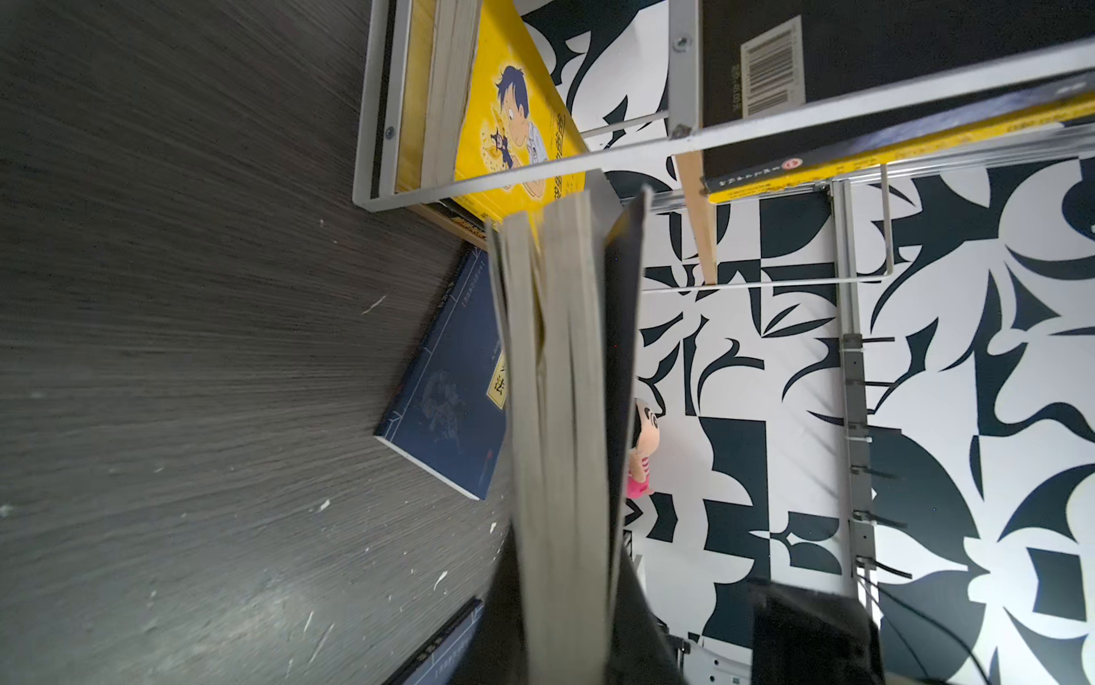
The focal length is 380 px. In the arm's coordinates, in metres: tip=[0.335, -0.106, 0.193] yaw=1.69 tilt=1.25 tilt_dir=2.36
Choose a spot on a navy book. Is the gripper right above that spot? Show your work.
Navy book: pixel (442, 424)
Spot straight below the gripper: (180, 485)
Offset right in the picture ~ 0.156 m
Offset up in the picture ~ 0.015 m
Picture right, in the arm's axes = (cos(yaw), sin(yaw)) = (cos(1.69), sin(1.69)) = (-0.119, 0.993)
Picture up, in the arm's axes = (-sin(yaw), cos(yaw)) = (-0.993, -0.119)
Move = offset right * picture right + offset up * picture up = 0.156 * (-0.119, 0.993) + 0.015 * (-0.993, -0.119) = (-0.033, 0.153) m
Target = tip + move = (0.335, -0.106) + (-0.033, 0.153) = (0.302, 0.047) m
Length of the move = sqrt((-0.033)**2 + 0.153**2) = 0.157 m
Lined up (within 0.02 m)? 0.157 >= 0.02, so no
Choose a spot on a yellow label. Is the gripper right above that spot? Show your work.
Yellow label: pixel (492, 391)
Spot straight below the gripper: (180, 485)
Offset right in the picture ~ 0.223 m
Offset up in the picture ~ 0.040 m
Picture right, in the arm's axes = (cos(yaw), sin(yaw)) = (cos(1.69), sin(1.69)) = (-0.119, 0.993)
Picture up, in the arm's axes = (-sin(yaw), cos(yaw)) = (-0.993, -0.119)
Move = offset right * picture right + offset up * picture up = 0.223 * (-0.119, 0.993) + 0.040 * (-0.993, -0.119) = (-0.066, 0.217) m
Target = tip + move = (0.335, -0.106) + (-0.066, 0.217) = (0.269, 0.111) m
Length of the move = sqrt((-0.066)**2 + 0.217**2) = 0.227 m
Lined up (within 0.02 m)? 0.227 >= 0.02, so no
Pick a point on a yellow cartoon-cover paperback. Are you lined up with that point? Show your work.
Yellow cartoon-cover paperback: pixel (519, 129)
Spot straight below the gripper: (180, 485)
Offset right in the picture ~ 0.139 m
Offset up in the picture ~ 0.223 m
Picture right, in the arm's axes = (cos(yaw), sin(yaw)) = (cos(1.69), sin(1.69)) = (-0.119, 0.993)
Picture up, in the arm's axes = (-sin(yaw), cos(yaw)) = (-0.993, -0.119)
Move = offset right * picture right + offset up * picture up = 0.139 * (-0.119, 0.993) + 0.223 * (-0.993, -0.119) = (-0.238, 0.111) m
Target = tip + move = (0.335, -0.106) + (-0.238, 0.111) = (0.097, 0.005) m
Length of the move = sqrt((-0.238)**2 + 0.111**2) = 0.263 m
Lined up (within 0.02 m)? 0.263 >= 0.02, so no
